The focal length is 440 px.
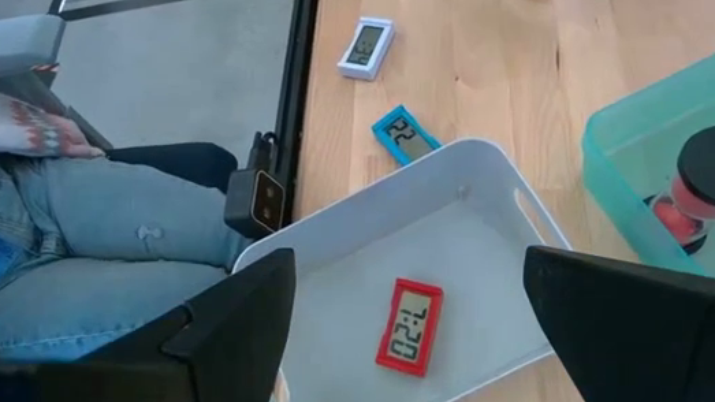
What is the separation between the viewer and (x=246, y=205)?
0.340 m

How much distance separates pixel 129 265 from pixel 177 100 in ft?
3.463

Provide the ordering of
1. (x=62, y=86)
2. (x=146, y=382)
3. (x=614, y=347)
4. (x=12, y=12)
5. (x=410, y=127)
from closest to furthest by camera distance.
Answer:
(x=146, y=382), (x=614, y=347), (x=410, y=127), (x=62, y=86), (x=12, y=12)

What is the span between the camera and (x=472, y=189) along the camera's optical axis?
1.111ft

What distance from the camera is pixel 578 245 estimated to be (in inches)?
12.55

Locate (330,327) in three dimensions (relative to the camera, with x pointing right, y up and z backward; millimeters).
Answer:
(-21, -97, -345)

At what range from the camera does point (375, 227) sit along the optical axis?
0.342 meters

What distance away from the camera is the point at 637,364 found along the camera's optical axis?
0.220 feet

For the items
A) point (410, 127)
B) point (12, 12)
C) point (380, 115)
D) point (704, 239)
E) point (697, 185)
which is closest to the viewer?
point (697, 185)

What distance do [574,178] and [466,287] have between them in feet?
0.395

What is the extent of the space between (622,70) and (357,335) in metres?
0.307

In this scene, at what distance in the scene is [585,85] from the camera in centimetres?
36.4

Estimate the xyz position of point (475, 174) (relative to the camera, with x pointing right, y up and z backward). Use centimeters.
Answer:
(8.6, 1.9, -31.9)

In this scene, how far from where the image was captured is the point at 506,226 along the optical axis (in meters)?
0.332

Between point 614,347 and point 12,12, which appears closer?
point 614,347

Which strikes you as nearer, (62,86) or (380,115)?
(380,115)

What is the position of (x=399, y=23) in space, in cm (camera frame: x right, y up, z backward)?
(4.3, 17.8, -44.1)

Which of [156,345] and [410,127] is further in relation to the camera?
[410,127]

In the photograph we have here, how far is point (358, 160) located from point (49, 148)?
627mm

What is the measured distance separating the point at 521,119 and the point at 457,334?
184 millimetres

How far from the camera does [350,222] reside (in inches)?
12.57

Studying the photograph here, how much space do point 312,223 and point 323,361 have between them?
111mm

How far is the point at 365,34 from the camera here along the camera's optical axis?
0.432 m
